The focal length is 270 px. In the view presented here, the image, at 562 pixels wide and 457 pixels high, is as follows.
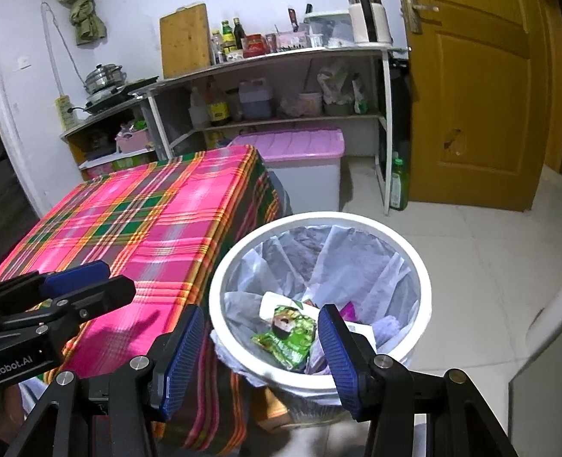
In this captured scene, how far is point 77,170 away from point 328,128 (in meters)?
1.525

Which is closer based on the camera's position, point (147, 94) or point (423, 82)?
point (423, 82)

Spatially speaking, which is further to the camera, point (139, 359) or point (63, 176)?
point (63, 176)

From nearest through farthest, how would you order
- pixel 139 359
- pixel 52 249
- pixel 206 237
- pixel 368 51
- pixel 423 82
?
pixel 139 359, pixel 206 237, pixel 52 249, pixel 368 51, pixel 423 82

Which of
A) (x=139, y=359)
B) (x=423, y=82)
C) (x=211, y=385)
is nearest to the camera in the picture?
(x=139, y=359)

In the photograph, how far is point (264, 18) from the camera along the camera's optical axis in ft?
3.501

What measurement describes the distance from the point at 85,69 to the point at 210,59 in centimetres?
94.5

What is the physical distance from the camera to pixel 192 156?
585mm

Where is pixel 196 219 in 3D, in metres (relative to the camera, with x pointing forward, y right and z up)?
(0.358, -0.119, 0.013)

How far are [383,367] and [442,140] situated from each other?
1.228 m

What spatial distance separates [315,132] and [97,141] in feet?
4.196

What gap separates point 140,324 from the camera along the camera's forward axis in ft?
0.715

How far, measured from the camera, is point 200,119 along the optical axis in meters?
1.323

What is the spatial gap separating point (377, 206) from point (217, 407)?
1156mm

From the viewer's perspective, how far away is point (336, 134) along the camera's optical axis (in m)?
1.148

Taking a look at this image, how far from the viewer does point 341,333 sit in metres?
0.091

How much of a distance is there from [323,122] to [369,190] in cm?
42.8

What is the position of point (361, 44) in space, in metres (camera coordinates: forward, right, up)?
(0.752, 0.303, 0.664)

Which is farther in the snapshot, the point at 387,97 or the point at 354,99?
the point at 354,99

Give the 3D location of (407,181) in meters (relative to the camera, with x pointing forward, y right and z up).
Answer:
(1.120, 0.588, 0.220)

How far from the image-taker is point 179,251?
0.305m

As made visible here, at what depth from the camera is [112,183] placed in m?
0.581

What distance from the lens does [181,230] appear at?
34.4 centimetres
